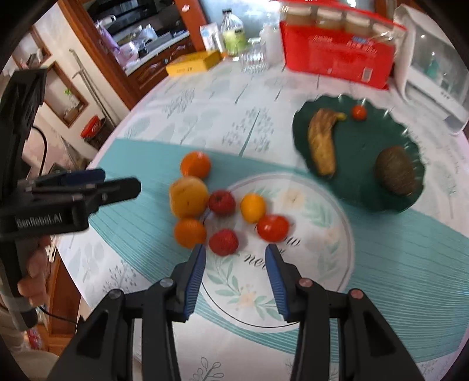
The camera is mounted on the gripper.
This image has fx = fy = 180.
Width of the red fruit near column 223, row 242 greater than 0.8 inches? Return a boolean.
true
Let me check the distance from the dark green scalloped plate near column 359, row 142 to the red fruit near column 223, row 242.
10.0 inches
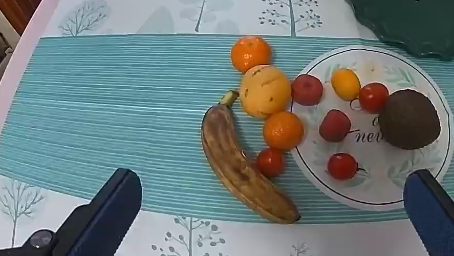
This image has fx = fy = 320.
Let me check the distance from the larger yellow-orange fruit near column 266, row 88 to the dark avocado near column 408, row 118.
5.6 inches
